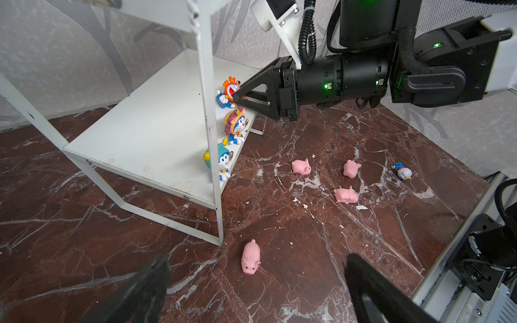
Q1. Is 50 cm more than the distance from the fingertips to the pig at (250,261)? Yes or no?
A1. yes

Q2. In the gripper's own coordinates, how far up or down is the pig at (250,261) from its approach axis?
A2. down 18.9 cm

